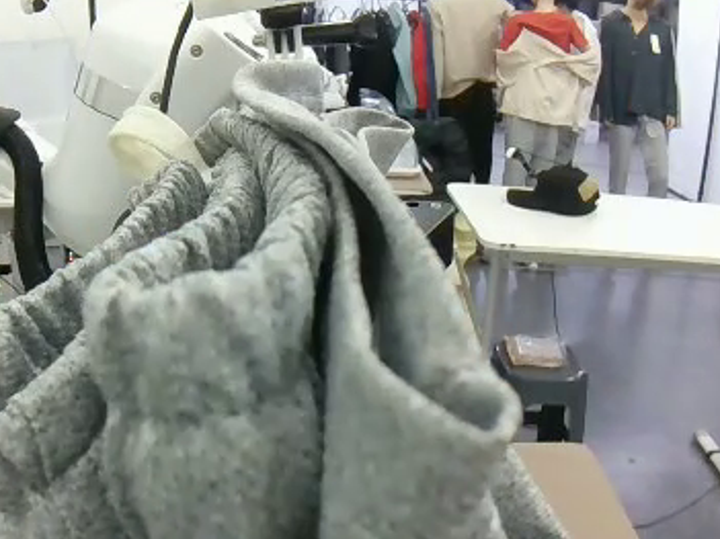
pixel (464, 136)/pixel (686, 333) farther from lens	Pixel (464, 136).
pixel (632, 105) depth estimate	423cm.
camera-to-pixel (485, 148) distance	418cm.
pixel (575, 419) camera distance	218cm.
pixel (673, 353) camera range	321cm.
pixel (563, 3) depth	398cm.
